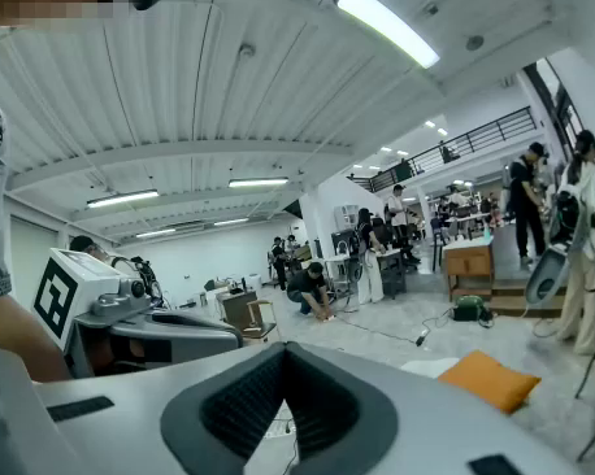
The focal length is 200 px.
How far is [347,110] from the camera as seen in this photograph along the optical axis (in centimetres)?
238.7

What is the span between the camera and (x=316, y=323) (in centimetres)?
275.2

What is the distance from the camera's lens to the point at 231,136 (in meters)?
2.381

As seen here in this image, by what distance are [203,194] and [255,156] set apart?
159.6 cm

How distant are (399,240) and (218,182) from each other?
3639mm

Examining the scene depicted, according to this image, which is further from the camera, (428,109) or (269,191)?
(269,191)

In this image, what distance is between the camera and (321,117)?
2.438 m

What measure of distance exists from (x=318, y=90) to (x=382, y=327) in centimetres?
279.0

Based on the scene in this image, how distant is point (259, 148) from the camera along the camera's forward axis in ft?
8.521

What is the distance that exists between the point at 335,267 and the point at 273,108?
3406 millimetres

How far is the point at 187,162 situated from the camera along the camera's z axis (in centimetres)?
267.0

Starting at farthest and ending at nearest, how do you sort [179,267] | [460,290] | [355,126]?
[179,267] > [355,126] > [460,290]

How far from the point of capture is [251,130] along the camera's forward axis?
2363 mm

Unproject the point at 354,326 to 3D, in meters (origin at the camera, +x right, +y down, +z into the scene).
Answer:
(0.744, 1.140, 2.365)

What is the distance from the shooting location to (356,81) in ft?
6.009

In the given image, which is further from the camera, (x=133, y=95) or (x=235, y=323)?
(x=235, y=323)

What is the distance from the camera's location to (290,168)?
3893 mm

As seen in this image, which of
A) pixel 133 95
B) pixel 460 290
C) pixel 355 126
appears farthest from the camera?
pixel 355 126

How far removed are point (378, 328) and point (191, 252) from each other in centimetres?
413.1

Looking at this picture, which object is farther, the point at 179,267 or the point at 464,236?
the point at 179,267

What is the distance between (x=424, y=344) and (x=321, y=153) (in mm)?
2985

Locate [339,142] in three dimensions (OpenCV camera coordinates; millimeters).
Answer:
(746, -1662, 3253)

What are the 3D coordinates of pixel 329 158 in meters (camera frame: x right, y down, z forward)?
(0.611, -1.488, 3.608)
